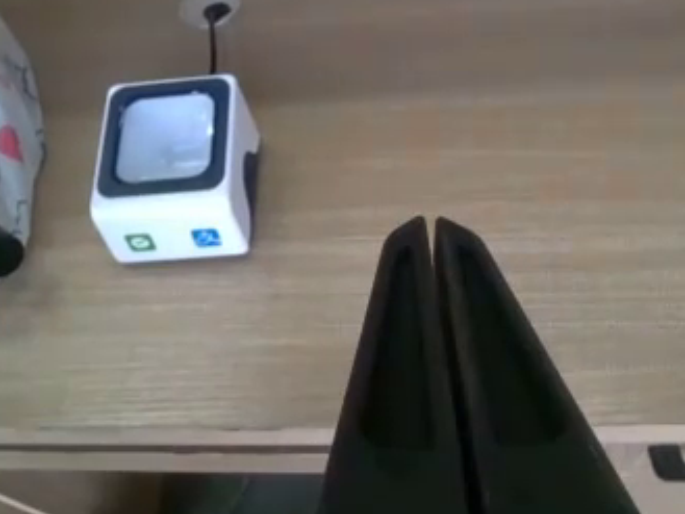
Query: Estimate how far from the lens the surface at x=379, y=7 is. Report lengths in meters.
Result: 0.588
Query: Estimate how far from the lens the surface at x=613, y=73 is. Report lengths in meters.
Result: 0.515
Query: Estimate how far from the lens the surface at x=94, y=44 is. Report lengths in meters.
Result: 0.603
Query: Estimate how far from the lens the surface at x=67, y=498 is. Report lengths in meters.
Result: 0.876
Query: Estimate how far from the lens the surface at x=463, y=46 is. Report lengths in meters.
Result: 0.550
